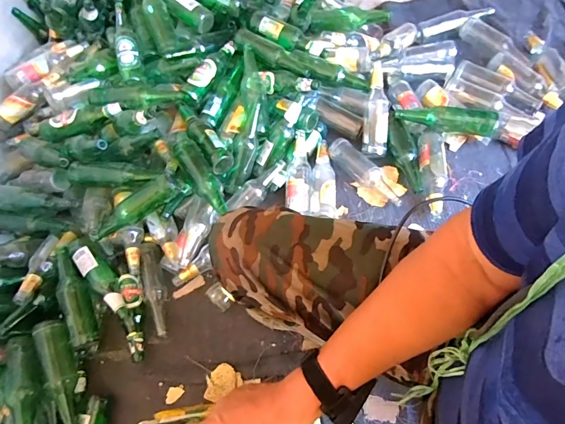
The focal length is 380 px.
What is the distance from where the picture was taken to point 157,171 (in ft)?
3.430

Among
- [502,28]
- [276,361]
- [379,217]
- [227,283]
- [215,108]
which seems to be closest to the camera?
[227,283]

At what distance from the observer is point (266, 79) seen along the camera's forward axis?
3.709 feet

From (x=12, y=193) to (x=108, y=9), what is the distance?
0.682 m

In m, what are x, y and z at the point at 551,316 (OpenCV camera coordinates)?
(0.160, 0.062, 0.215)

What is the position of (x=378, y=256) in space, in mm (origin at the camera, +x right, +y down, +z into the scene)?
(114, 53, 440)

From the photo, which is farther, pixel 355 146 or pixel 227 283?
pixel 355 146

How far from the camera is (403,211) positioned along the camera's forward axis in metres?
1.003

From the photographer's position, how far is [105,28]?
4.070 ft

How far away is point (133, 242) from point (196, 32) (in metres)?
0.657

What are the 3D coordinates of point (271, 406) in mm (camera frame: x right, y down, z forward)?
(-11, 206, 389)

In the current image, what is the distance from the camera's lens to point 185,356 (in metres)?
0.925

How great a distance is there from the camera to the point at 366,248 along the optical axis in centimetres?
44.3

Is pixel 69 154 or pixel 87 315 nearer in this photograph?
pixel 87 315

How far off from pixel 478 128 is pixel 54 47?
1.319 metres

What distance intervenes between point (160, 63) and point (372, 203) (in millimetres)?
747

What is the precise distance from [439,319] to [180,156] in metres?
0.837

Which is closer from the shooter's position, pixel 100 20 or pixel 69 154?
pixel 69 154

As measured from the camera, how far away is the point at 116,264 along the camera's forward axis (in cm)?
106.0

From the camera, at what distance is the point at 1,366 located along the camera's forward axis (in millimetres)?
874

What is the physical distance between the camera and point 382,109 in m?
1.089

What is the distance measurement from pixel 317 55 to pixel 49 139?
819 millimetres

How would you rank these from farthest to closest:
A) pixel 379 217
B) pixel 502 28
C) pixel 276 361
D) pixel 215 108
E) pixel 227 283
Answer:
1. pixel 502 28
2. pixel 215 108
3. pixel 379 217
4. pixel 276 361
5. pixel 227 283
